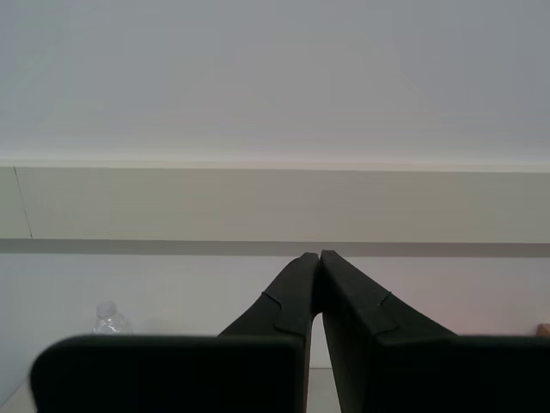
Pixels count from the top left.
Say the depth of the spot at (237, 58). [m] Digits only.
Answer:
0.354
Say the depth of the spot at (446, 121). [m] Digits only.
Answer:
0.376
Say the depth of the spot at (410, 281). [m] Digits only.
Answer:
0.438
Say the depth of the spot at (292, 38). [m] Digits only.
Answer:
0.348
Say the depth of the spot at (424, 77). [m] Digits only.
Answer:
0.361
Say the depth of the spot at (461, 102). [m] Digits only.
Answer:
0.370
